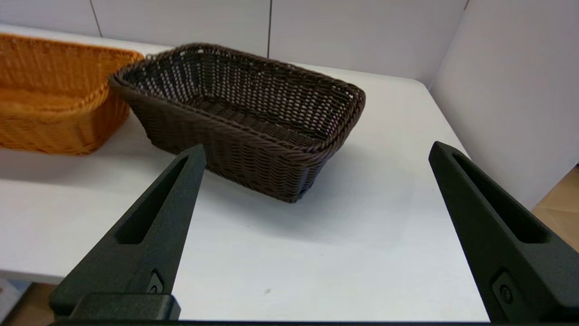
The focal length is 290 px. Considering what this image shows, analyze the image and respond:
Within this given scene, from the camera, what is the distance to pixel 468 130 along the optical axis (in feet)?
1.75

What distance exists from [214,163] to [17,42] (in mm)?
375

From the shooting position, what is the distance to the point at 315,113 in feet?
1.44

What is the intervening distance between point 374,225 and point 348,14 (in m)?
0.48

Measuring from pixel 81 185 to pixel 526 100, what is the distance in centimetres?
59.5

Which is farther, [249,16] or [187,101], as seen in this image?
[249,16]

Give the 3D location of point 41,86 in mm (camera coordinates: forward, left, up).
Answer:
(468, 401, 127)

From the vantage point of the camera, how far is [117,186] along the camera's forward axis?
0.35 metres

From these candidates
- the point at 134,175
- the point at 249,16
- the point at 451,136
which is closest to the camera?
the point at 134,175

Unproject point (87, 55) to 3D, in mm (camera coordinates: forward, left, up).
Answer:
(444, 310, 168)

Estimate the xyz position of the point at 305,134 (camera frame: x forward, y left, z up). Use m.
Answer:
(0.454, -0.024, 0.047)

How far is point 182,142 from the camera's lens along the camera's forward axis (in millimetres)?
358

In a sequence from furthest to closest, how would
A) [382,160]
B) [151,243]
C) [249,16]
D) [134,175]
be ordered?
1. [249,16]
2. [382,160]
3. [134,175]
4. [151,243]

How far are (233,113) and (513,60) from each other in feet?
1.45

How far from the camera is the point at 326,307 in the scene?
257 mm

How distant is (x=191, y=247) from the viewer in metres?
0.29

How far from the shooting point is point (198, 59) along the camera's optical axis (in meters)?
0.47

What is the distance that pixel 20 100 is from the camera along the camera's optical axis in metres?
0.46

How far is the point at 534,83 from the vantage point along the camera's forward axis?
39.8 cm

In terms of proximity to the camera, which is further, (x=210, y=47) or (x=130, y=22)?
(x=130, y=22)

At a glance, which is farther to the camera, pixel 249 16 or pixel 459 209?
pixel 249 16

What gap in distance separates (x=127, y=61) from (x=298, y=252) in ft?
1.25

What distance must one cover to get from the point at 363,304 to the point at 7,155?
0.46m
